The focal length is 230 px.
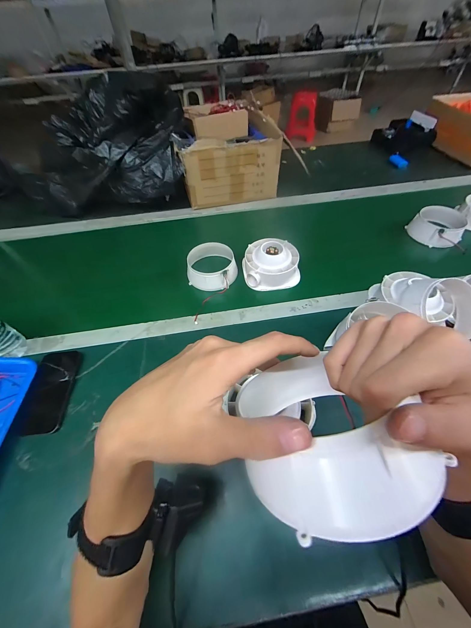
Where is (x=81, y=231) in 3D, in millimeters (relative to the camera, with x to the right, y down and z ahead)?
(-476, -254, 719)

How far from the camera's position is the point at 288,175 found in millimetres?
950

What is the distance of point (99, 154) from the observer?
0.627 meters

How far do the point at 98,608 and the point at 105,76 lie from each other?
1.062m

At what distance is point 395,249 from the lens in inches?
29.67

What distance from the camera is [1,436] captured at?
1.200ft

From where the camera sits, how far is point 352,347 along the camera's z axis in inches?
6.69

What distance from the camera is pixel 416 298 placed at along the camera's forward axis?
1.344 ft

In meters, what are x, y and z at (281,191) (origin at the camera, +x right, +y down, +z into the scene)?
(0.193, -0.522, 0.987)

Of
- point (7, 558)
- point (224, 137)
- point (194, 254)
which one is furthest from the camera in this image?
point (224, 137)

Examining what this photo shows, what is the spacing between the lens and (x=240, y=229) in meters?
0.790

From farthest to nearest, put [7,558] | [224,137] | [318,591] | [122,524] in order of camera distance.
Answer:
[224,137] → [7,558] → [318,591] → [122,524]

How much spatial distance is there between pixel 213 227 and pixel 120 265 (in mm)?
364

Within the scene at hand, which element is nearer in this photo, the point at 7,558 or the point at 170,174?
the point at 7,558

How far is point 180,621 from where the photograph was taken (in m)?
0.263

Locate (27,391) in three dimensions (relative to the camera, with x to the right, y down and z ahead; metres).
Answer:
(-0.362, 0.134, 0.405)

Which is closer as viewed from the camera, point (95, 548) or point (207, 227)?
point (95, 548)

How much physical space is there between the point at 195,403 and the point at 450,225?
2.703 ft

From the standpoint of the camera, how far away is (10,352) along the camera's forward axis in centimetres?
46.3

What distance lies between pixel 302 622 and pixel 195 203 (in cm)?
90.8

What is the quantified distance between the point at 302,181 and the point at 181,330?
0.813 meters

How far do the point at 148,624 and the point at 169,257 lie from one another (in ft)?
2.543

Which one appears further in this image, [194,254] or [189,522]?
[194,254]
